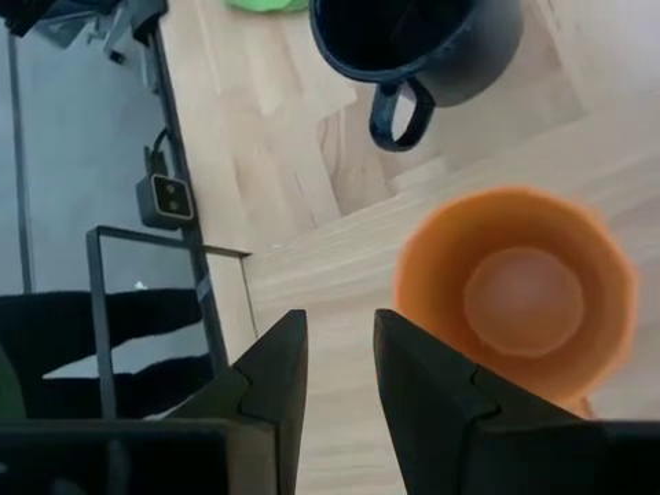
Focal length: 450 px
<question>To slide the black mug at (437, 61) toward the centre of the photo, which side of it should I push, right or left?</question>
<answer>right</answer>
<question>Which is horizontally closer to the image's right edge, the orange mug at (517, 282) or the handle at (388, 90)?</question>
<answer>the orange mug</answer>
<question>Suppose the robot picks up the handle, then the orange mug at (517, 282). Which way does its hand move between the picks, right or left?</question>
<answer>right</answer>
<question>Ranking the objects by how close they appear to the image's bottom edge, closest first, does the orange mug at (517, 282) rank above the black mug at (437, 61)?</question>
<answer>yes</answer>
